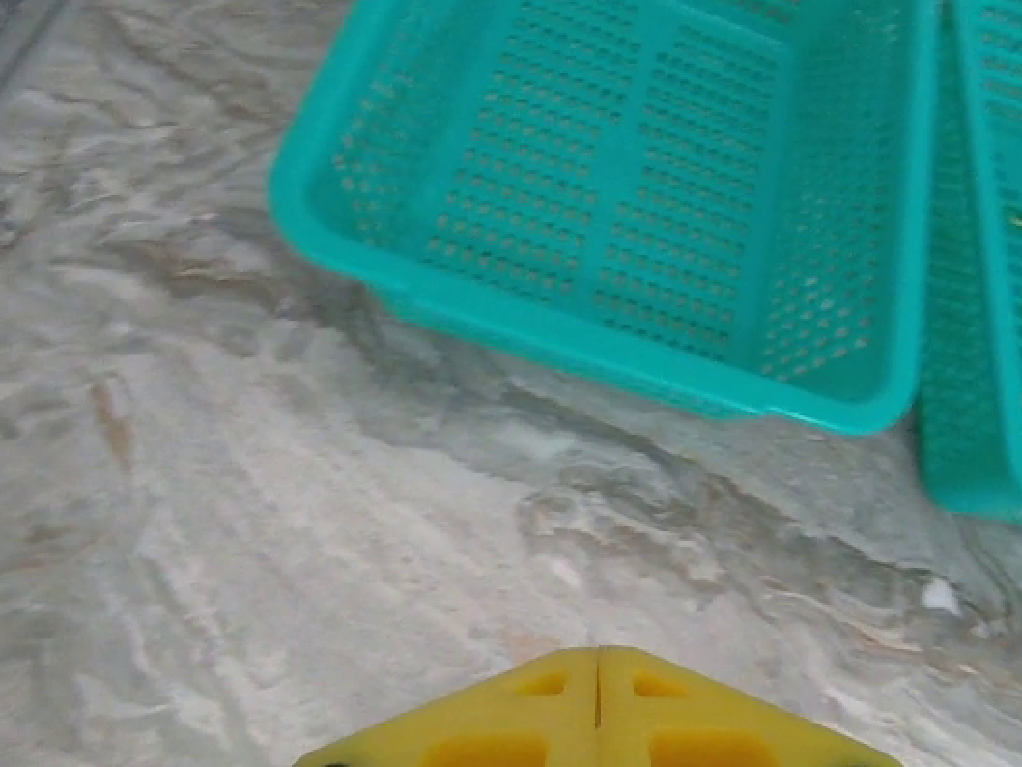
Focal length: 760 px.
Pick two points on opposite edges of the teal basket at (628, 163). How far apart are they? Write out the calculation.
Actual size ≈ 28.0 cm
Edges: (281, 152), (931, 188)
Size in pixels = √((931 - 281)² + (188 - 152)²) = 651 px
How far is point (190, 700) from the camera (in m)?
0.300
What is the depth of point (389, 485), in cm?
34.8
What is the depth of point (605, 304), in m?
0.404
